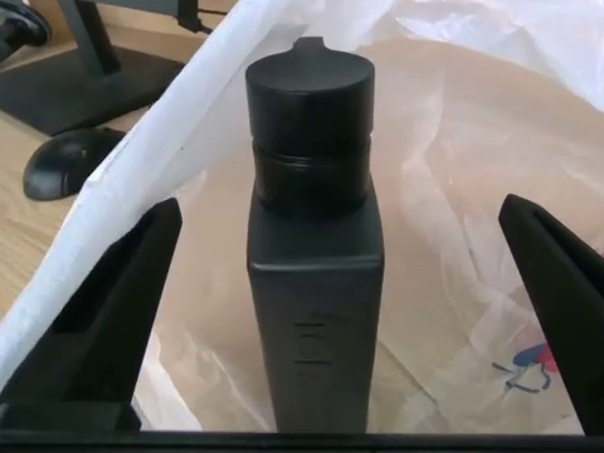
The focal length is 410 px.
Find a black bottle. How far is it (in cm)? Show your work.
Pixel: (316, 246)
Opposite edges: (248, 236), (381, 234)
Size in the image = √((381 − 248)² + (236 − 234)²) = 133 px
True size ≈ 3.2 cm
Distance = focal length × true size ÷ size in the image = 410 × 3.2 ÷ 133 = 9.9 cm
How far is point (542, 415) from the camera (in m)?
0.162
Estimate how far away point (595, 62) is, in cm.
15.6
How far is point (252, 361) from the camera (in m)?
0.186
